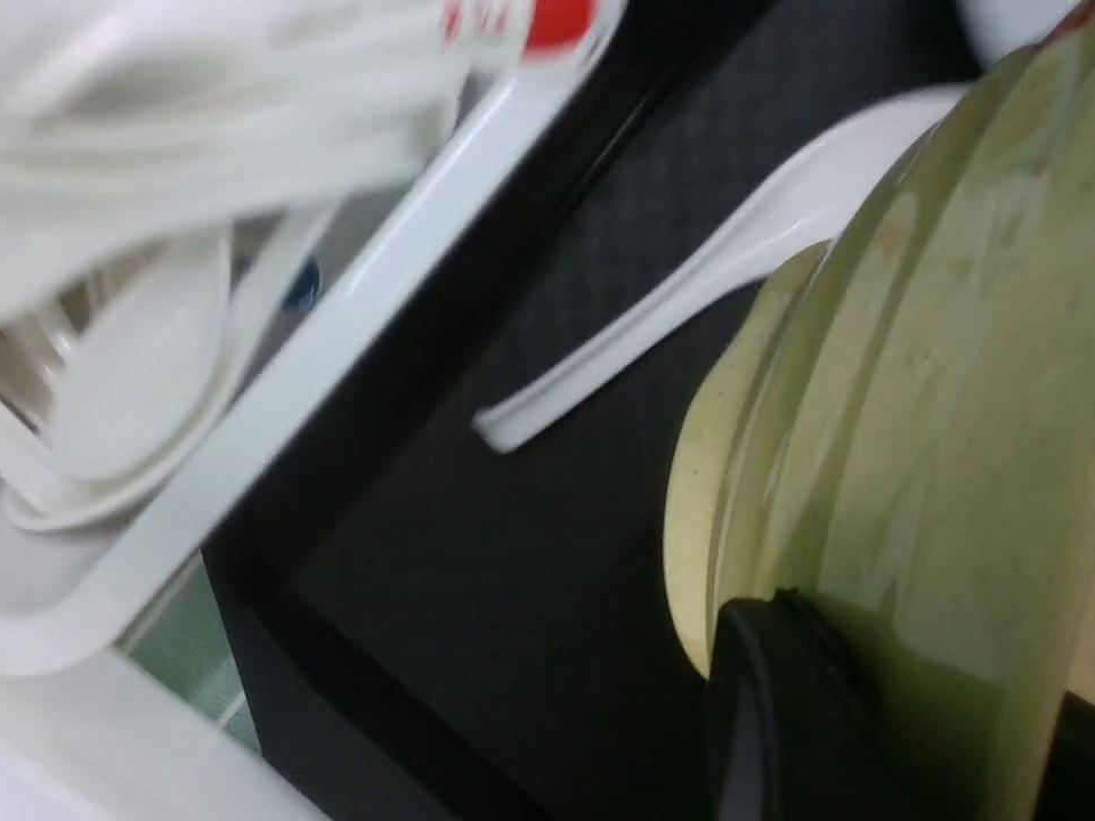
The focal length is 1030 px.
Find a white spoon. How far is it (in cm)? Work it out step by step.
Position in the image: (699, 285)
Endpoints: (500, 453), (951, 84)
Span in the image = √((951 - 500)² + (453 - 84)²) = 583 px
Physical span ≈ 16.6 cm
Distance from the camera = focal length · physical span / span in the image = 1030 · 16.6 / 583 = 29.3 cm
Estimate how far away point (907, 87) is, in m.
0.30
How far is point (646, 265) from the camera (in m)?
0.30
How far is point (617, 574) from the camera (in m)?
0.31
